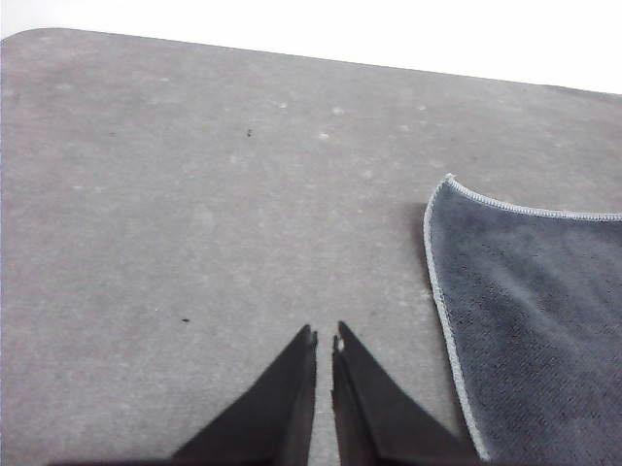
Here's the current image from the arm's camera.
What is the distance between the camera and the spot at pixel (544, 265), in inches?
13.3 inches
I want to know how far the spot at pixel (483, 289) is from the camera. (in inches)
12.0 inches
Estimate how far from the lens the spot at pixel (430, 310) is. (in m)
0.285 meters
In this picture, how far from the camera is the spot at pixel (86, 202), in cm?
33.1 centimeters
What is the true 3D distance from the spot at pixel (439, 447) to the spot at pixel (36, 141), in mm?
436 millimeters
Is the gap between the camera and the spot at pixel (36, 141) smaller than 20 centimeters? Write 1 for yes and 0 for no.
0
